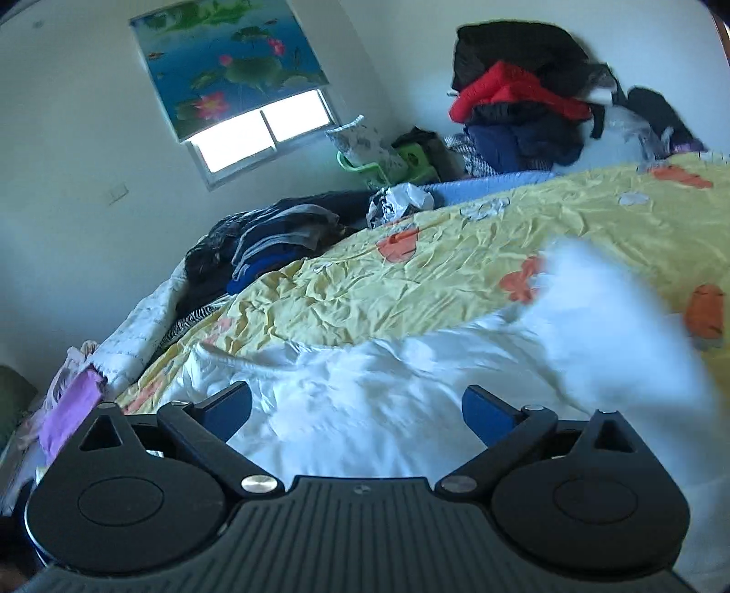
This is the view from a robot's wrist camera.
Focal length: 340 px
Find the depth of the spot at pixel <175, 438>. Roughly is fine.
The spot at pixel <175, 438> sits about 7 cm away.
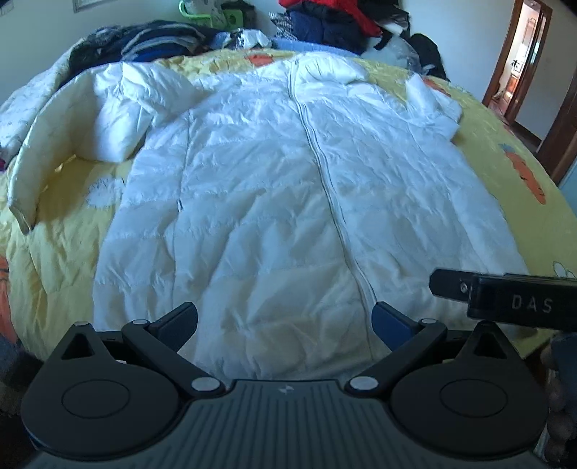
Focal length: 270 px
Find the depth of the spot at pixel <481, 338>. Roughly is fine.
The spot at pixel <481, 338> sits about 7 cm away.
